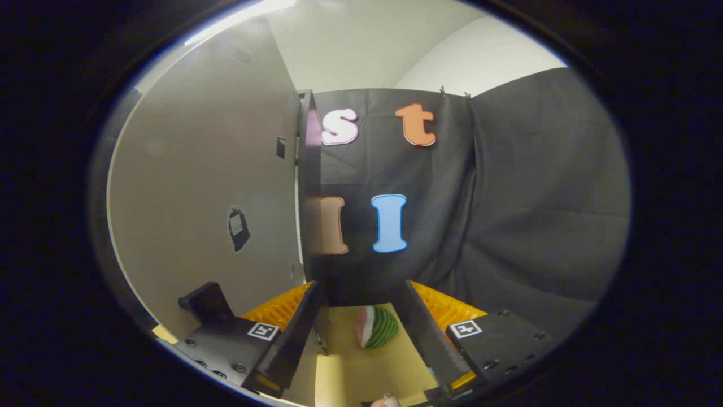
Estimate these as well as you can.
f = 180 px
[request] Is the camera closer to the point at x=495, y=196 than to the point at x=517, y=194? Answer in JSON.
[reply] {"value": false}
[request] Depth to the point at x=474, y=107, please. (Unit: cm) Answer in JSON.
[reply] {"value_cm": 67.3}
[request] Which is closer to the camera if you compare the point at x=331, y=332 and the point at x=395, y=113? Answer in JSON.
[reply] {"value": "point at x=331, y=332"}
